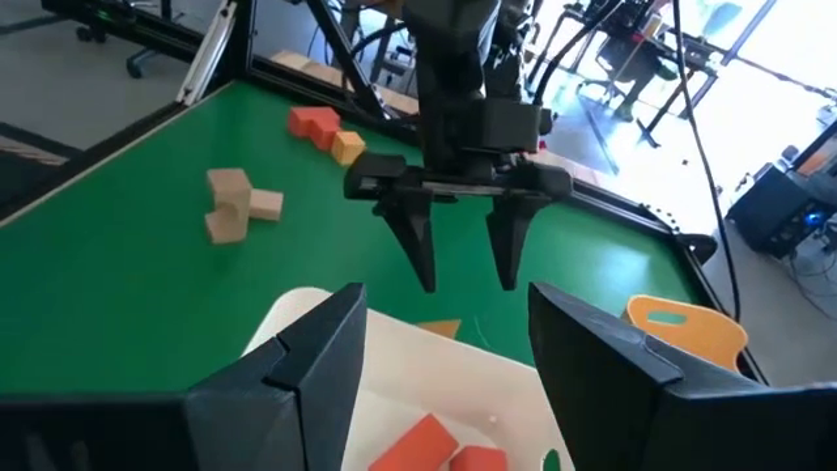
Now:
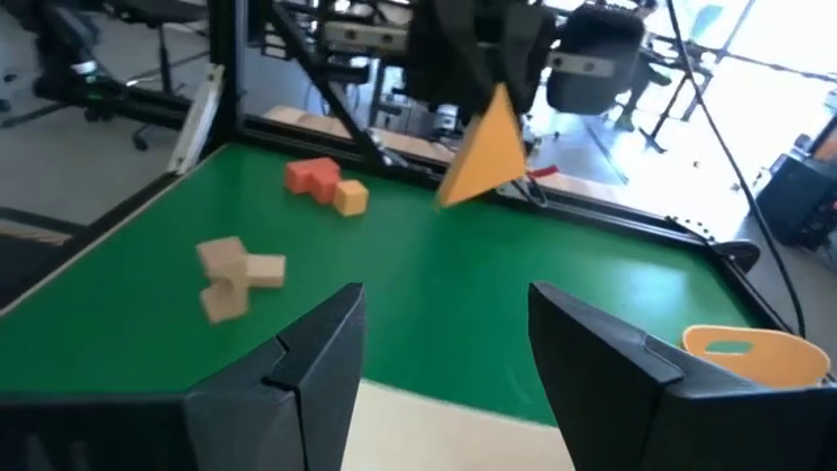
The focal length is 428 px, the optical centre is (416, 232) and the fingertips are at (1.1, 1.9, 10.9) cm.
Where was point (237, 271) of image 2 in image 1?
[241, 199]
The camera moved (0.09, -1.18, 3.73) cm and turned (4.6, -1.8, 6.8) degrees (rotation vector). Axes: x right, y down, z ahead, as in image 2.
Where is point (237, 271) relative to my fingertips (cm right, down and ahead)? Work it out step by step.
Match in image 1: (241, 199)
Lens distortion: small
With the camera's turn undone = (241, 199) rotated by (-4.6, 1.8, -6.8) degrees = (256, 253)
Disparity in x = 256 - 237 = 19 px
Pixels from centre = 256 - 416 = -160 px
Depth = (focal length * move right - pixels from centre * move ahead) / disparity = (428 * 0.09 - (-160) * 3.73) / 19 = (38.52 - (-596.8)) / 19 = 635.32 / 19 = 33.4 cm
Right of the camera = (x - centre x) * depth / focal length = (237 - 416) * 33.4 / 428 = -14.0 cm
Down from the camera = (y - centre y) * depth / focal length = (271 - 232) * 33.4 / 428 = 3.0 cm
Offset = (right, down, depth) - fingertips = (-14.0, 3.0, 33.4) - (1.1, 1.9, 10.9) = (-15.1, 1.1, 22.5) cm
Would the fingertips close on that exact spot? no
